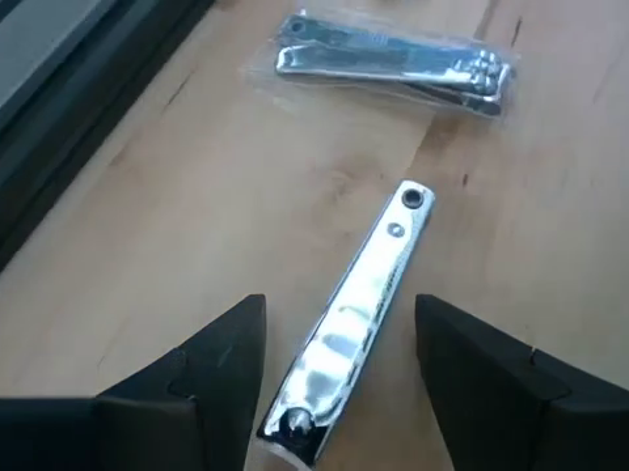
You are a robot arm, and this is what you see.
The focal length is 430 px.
Someone wants to drag the black frame rail seen at (32,119) to the bare silvery nail clipper seen at (361,304). Do they drag it right or left in the picture? right
To put the bare silvery nail clipper seen at (361,304) at the black frame rail seen at (32,119), which way in the frame must it move? Answer with up or down. up
If the gripper moves 67 mm forward, will its fingertips overshoot the black frame rail seen at (32,119)? Write 1 for yes and 0 for no. 1
